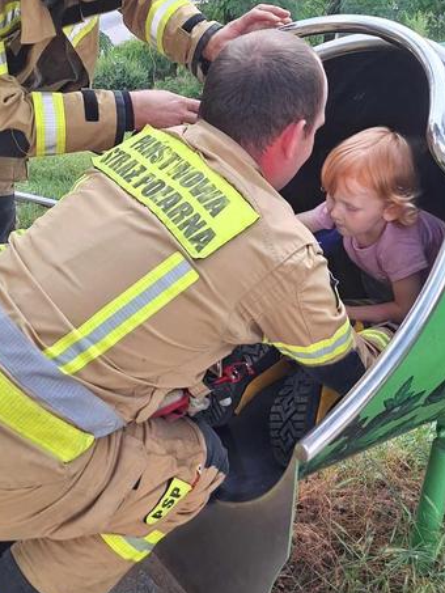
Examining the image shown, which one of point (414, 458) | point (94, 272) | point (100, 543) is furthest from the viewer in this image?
point (414, 458)

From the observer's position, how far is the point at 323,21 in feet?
7.43

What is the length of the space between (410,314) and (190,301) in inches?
18.5

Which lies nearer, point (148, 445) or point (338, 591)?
point (148, 445)

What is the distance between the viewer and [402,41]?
2.02m

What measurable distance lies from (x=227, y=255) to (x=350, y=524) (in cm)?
140

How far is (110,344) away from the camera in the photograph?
1.69 m

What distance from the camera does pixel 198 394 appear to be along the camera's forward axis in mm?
1991

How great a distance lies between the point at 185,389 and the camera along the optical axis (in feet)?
6.40

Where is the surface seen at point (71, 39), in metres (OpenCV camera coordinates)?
(-0.43, -0.73, 2.57)

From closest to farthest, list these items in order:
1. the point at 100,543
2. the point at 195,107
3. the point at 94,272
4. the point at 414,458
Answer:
the point at 94,272 → the point at 100,543 → the point at 195,107 → the point at 414,458

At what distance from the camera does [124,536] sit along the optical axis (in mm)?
1981

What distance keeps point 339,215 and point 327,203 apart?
14 centimetres

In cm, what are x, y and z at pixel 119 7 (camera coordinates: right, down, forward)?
(-30, -84, 263)

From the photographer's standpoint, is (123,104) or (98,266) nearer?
(98,266)

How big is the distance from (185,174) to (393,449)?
1718 mm

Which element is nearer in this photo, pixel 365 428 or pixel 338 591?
pixel 365 428

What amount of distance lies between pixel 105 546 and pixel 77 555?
0.06 meters

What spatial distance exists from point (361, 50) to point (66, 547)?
1.60 m

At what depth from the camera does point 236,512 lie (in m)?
2.13

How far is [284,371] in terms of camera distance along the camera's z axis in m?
2.78

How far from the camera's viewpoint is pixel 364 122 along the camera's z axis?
2862 millimetres

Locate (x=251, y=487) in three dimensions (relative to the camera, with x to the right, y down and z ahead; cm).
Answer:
(8, 51, 235)
